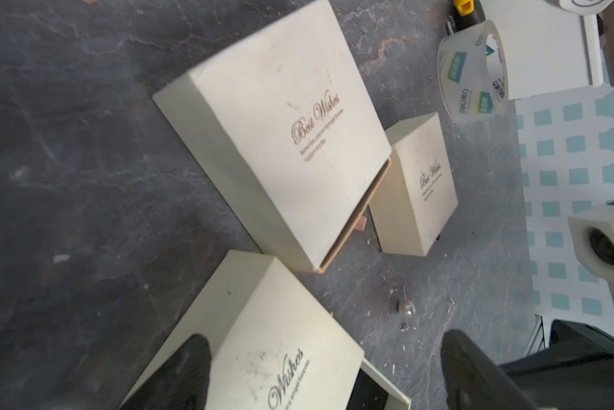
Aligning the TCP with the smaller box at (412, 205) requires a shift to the right.
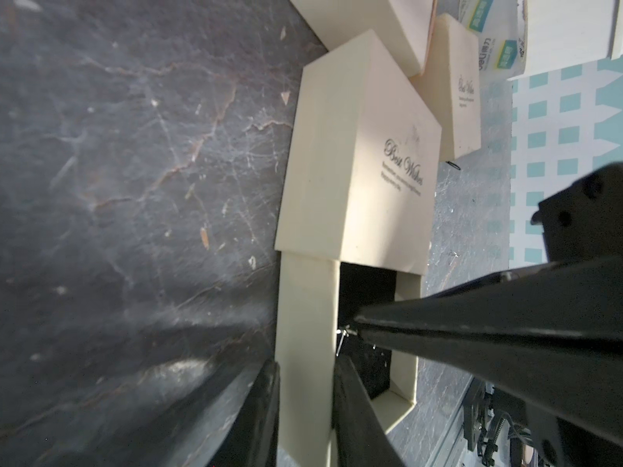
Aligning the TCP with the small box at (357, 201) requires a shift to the right.
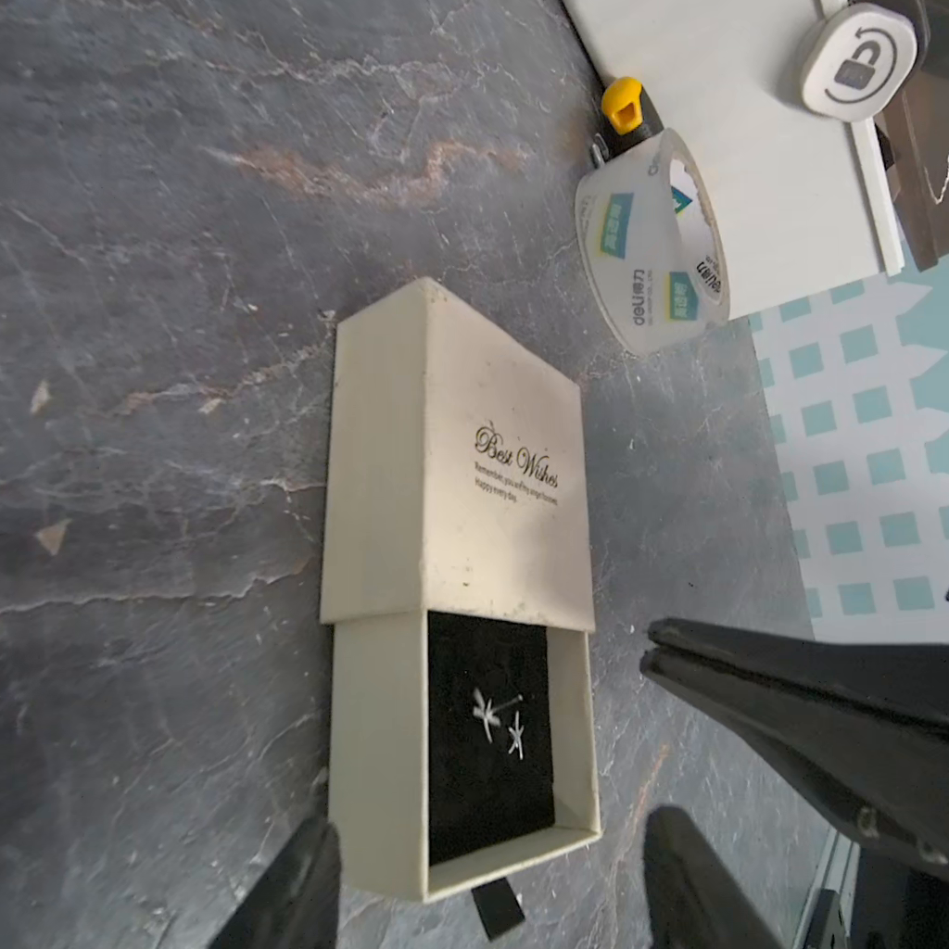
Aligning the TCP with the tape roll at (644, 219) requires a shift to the right.
